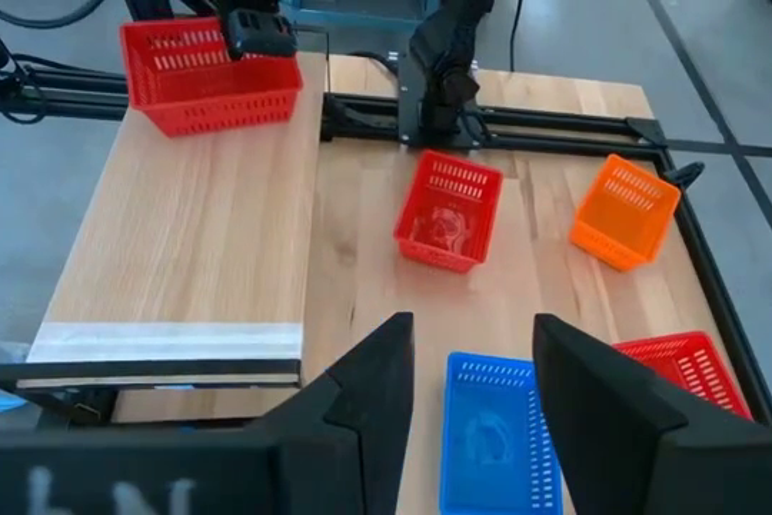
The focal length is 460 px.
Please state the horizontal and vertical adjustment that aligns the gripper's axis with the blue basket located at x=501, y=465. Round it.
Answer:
right: 3in, down: 13in
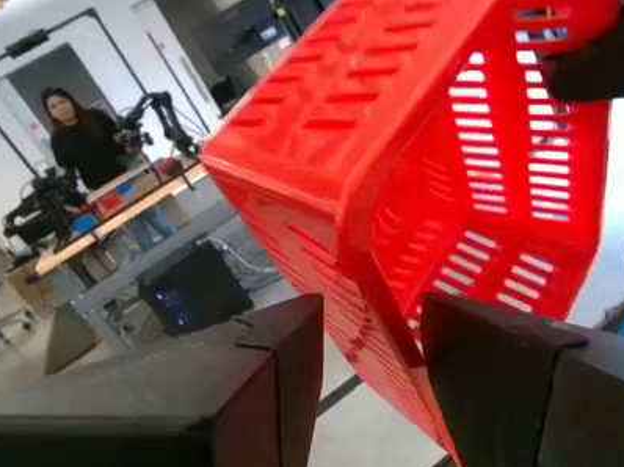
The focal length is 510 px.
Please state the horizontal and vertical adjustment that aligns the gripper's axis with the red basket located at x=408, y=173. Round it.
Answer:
right: 1in, up: 0in
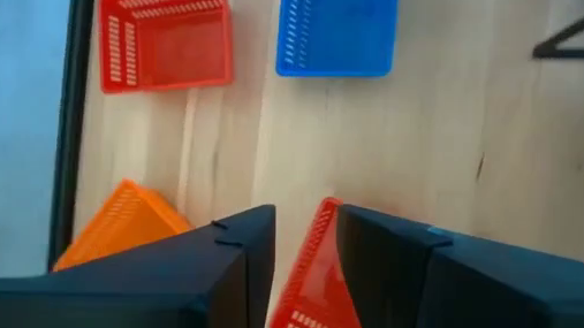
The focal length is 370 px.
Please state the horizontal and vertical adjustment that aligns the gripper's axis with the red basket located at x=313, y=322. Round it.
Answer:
right: 1in, down: 10in
